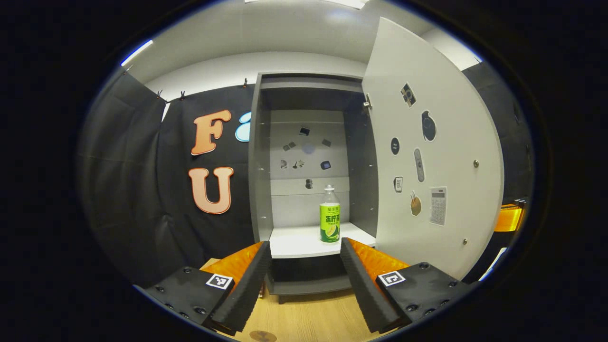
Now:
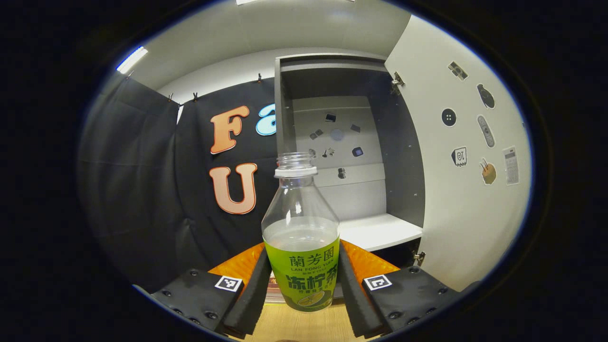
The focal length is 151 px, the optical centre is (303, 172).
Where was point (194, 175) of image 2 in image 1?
[175, 174]
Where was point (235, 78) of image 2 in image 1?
[223, 80]
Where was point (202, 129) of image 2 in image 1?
[184, 129]
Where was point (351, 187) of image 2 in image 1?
[317, 197]
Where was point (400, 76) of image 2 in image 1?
[369, 99]
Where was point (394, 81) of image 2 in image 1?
[365, 103]
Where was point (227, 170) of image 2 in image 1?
[205, 171]
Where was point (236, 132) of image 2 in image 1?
[217, 135]
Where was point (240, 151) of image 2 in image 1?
[219, 154]
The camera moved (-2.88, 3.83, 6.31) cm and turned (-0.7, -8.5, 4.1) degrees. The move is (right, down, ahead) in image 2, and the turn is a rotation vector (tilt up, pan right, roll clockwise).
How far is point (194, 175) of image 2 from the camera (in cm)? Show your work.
In image 1: (175, 174)
Lens distortion: too large to triangulate
Estimated depth ≈ 76.1 cm
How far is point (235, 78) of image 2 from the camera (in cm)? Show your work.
In image 1: (223, 80)
Lens distortion: too large to triangulate
Estimated depth ≈ 91.5 cm
